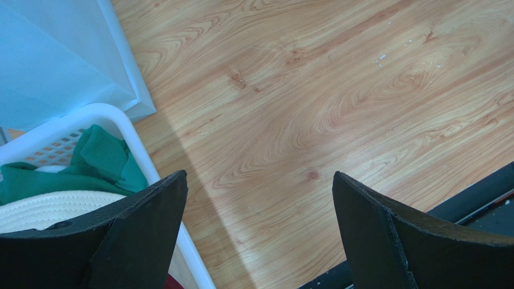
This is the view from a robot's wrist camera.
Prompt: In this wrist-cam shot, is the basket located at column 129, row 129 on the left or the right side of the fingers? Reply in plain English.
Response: Left.

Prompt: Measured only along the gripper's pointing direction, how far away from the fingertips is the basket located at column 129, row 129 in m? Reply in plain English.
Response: The basket located at column 129, row 129 is 0.096 m ahead.

